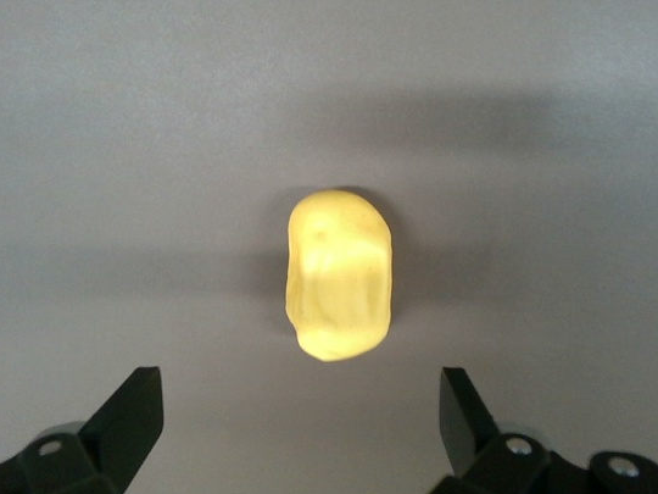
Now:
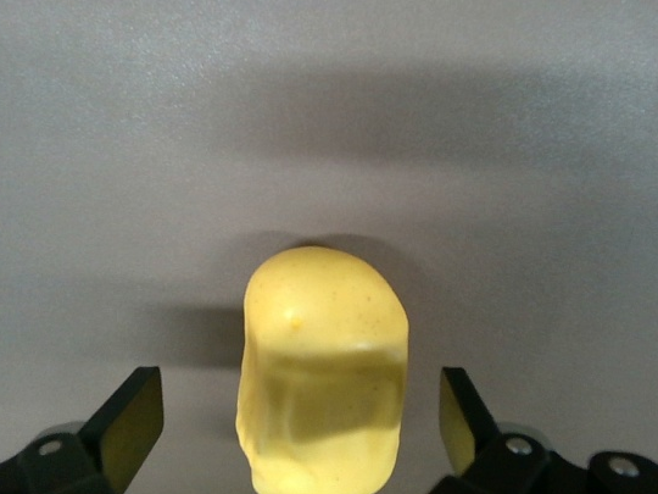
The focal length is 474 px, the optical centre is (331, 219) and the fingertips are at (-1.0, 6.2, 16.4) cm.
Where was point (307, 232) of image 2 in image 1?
[329, 185]
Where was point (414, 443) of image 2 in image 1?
[407, 335]
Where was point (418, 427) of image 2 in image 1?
[409, 323]
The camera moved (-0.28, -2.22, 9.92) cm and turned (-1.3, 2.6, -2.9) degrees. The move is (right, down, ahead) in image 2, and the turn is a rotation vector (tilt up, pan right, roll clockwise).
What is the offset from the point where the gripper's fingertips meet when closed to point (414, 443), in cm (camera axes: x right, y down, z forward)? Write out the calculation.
Match in image 1: (407, 335)
Lens distortion: small
Without the rotation = (407, 335) rotated by (1.3, -2.6, 2.9) degrees = (379, 326)
Disparity in y = 326 - 443 = -117 px
Pixels from centre = 326 - 219 = 107 px
Depth = (focal length * move down - pixels from centre * move ahead) / disparity = (474 * (-2.22) - 107 * 9.92) / (-117) = (-1052.28 - 1061.44) / (-117) = -2113.72 / (-117) = 18.1 cm
Right of the camera = (x - centre x) * depth / focal length = (414 - 331) * 18.1 / 474 = 3.2 cm
Down from the camera = (y - centre y) * depth / focal length = (443 - 219) * 18.1 / 474 = 8.6 cm
From the fingertips = (right, down, depth) - fingertips = (3.2, 8.6, 18.1) - (-1.0, 6.2, 16.4) = (4.2, 2.4, 1.7) cm
Between the fingers? no
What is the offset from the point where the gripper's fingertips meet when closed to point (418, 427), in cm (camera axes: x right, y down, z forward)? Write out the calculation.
Match in image 1: (409, 323)
Lens distortion: small
Without the rotation = (409, 323) rotated by (1.3, -2.6, 2.9) degrees = (382, 314)
Disparity in y = 314 - 427 = -113 px
Pixels from centre = 314 - 219 = 95 px
Depth = (focal length * move down - pixels from centre * move ahead) / disparity = (474 * (-2.22) - 95 * 9.92) / (-113) = (-1052.28 - 942.4) / (-113) = -1994.68 / (-113) = 17.7 cm
Right of the camera = (x - centre x) * depth / focal length = (418 - 331) * 17.7 / 474 = 3.2 cm
Down from the camera = (y - centre y) * depth / focal length = (427 - 219) * 17.7 / 474 = 7.8 cm
From the fingertips = (right, down, depth) - fingertips = (3.2, 7.8, 17.7) - (-1.0, 6.2, 16.4) = (4.2, 1.6, 1.3) cm
Between the fingers? maybe
